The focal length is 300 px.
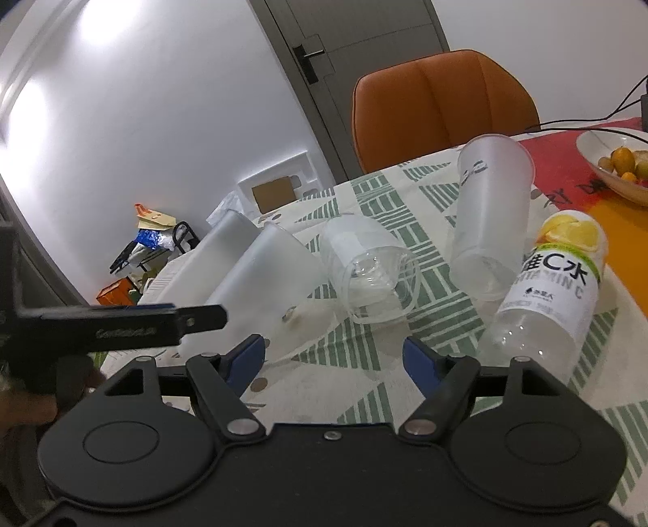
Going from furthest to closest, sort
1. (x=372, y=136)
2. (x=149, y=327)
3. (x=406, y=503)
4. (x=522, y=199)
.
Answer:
(x=372, y=136), (x=522, y=199), (x=149, y=327), (x=406, y=503)

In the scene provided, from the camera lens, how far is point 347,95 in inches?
56.09

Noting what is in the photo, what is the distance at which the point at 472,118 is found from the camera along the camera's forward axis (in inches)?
24.62

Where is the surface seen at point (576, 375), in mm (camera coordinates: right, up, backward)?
(159, -71, -137)

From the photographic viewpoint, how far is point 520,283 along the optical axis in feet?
0.508

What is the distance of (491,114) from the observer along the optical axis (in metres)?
0.601

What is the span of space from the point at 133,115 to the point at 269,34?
0.942 metres

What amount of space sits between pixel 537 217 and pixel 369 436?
0.290 metres

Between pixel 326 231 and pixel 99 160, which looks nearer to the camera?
pixel 326 231

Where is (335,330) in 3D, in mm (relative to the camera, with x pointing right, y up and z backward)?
(3, -56, -260)

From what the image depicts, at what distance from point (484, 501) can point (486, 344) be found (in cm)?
13.8

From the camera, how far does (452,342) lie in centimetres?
20.4

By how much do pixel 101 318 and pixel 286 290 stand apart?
169 millimetres

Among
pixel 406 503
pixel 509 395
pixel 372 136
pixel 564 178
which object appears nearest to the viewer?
pixel 406 503

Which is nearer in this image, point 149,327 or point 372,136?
point 149,327

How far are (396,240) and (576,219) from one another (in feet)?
0.472

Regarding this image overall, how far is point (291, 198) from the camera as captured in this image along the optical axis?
5.625 feet

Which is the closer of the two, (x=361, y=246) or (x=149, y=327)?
(x=149, y=327)

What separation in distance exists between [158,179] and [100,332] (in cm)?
189.8

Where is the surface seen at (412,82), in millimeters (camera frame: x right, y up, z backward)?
(195, 448, -618)

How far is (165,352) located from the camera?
1.093 feet

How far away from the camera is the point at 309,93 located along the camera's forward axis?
1416 mm

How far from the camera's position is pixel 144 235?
1672 mm
